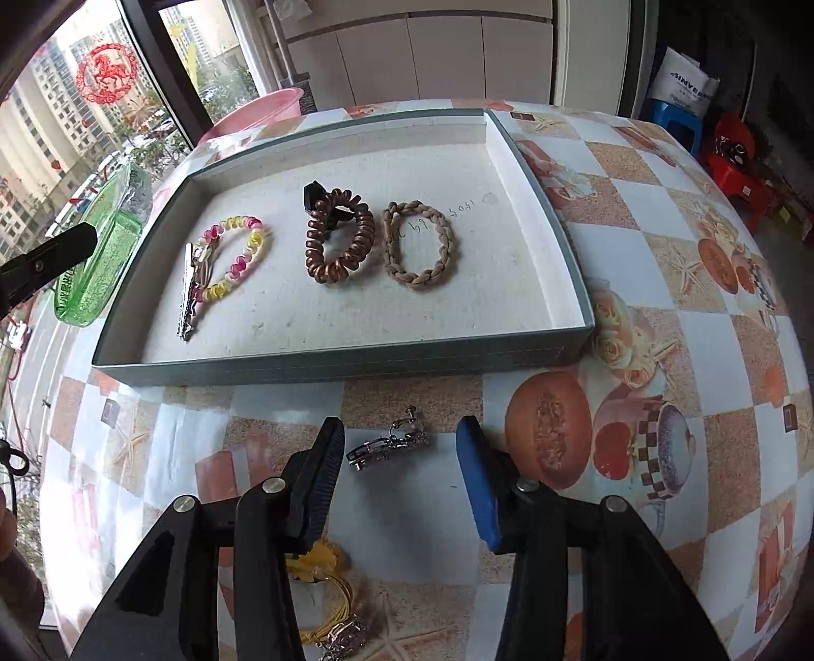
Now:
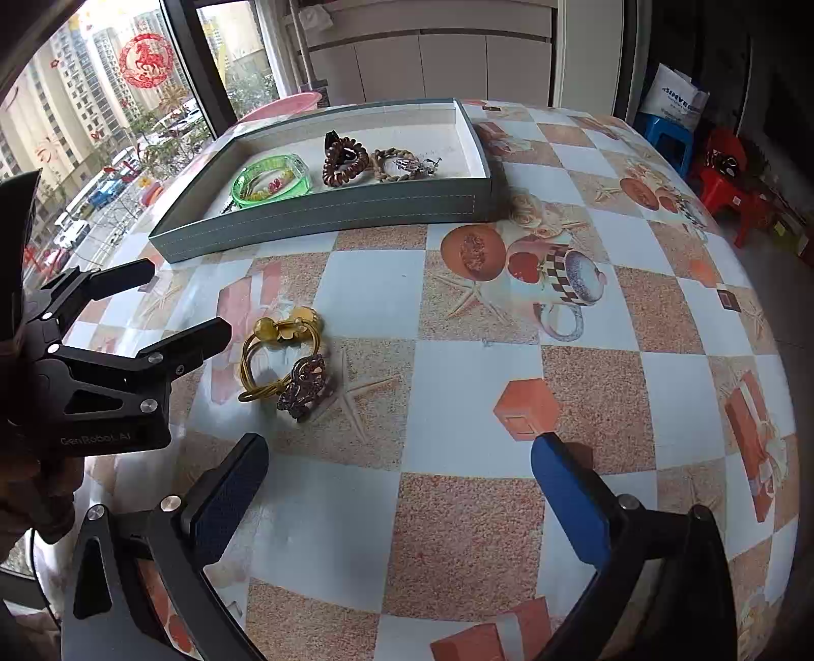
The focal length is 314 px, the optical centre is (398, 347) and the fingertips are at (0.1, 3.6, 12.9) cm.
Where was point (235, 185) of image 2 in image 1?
[192, 263]
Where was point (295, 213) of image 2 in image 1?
[285, 369]
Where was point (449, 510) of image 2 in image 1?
out of view
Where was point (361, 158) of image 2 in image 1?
[364, 230]
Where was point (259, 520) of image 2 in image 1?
out of view
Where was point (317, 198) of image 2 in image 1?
[316, 356]
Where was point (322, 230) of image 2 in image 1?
[324, 378]
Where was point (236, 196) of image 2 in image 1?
[192, 291]
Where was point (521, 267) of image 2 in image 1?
[609, 454]
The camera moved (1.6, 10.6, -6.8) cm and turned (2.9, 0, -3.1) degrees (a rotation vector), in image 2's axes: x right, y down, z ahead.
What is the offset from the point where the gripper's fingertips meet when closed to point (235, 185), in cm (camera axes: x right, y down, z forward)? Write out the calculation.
In image 1: (192, 263)
Lens distortion: too large to triangulate
Depth ≈ 23.0 cm
Right of the camera ≈ -14.9 cm
Down from the camera ≈ -14.8 cm
From the fingertips = (right, down, depth) - fingertips = (-14.9, -14.8, 23.0) - (0.1, 3.6, 12.9) = (-15.0, -18.4, 10.1) cm
Would the fingertips close on that exact spot? no
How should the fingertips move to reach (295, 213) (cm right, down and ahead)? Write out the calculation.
In image 1: (285, 369)
Lens distortion: too large to triangulate
Depth ≈ 19.5 cm
Right of the camera ≈ -7.2 cm
Down from the camera ≈ -9.3 cm
From the fingertips = (right, down, depth) - fingertips = (-7.2, -9.3, 19.5) - (0.1, 3.6, 12.9) = (-7.3, -12.9, 6.6) cm
Would the fingertips close on that exact spot? no
